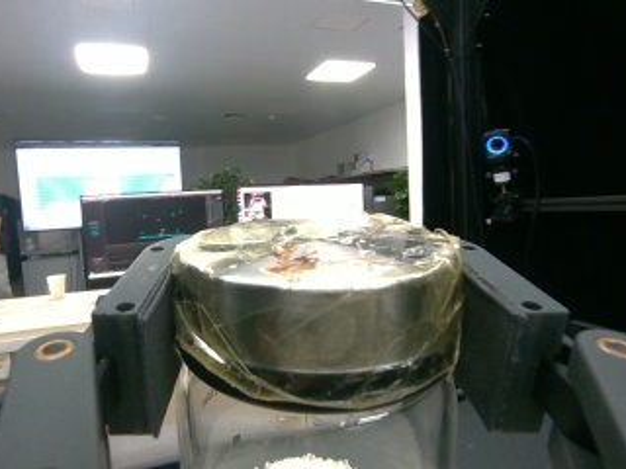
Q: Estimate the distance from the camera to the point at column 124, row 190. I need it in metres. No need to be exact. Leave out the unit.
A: 3.5
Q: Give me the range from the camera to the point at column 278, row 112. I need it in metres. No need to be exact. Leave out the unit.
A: 4.8
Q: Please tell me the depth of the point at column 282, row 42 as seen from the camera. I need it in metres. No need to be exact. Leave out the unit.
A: 3.4
